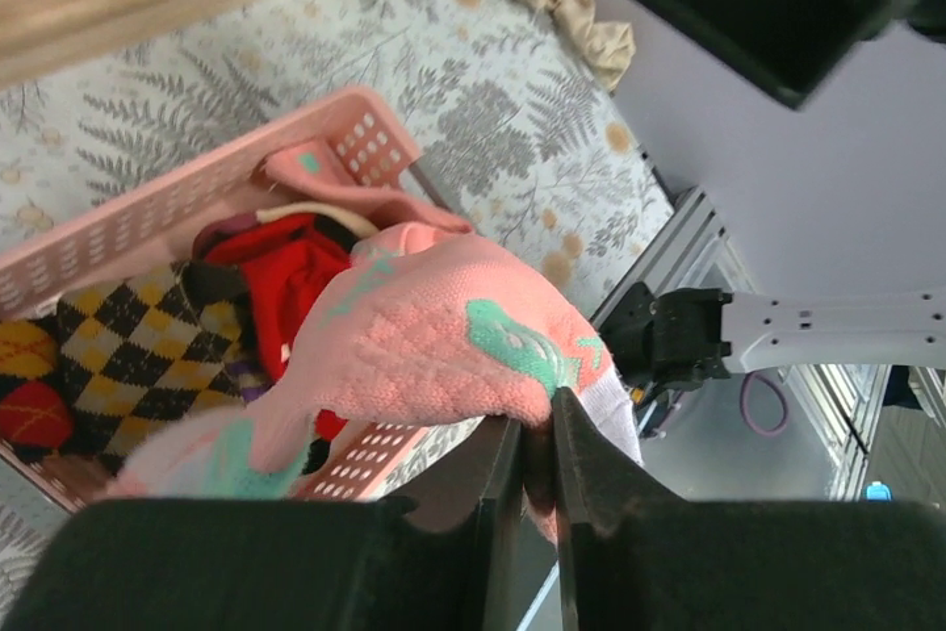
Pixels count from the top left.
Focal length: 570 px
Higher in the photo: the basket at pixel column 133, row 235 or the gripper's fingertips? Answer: the basket at pixel column 133, row 235
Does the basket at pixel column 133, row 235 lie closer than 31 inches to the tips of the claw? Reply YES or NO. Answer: YES
